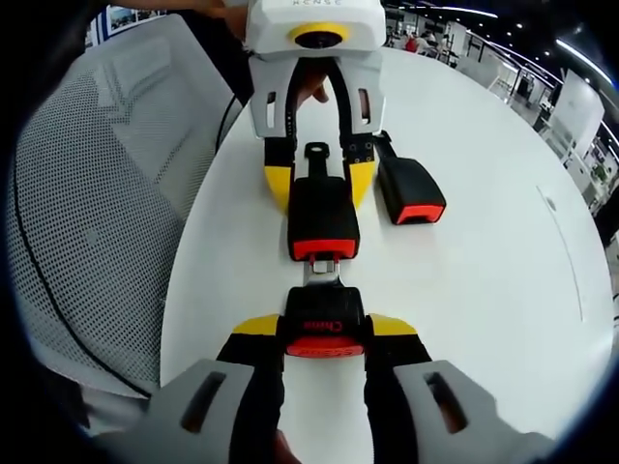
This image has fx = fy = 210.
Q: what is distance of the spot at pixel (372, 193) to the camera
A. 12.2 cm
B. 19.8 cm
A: B
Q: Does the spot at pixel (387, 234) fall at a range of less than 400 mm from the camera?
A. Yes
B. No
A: A
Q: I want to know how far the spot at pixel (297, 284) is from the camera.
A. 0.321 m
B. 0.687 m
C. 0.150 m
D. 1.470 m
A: C
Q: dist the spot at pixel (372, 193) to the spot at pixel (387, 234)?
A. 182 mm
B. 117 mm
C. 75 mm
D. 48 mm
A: D
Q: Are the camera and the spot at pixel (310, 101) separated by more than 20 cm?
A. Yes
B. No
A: A
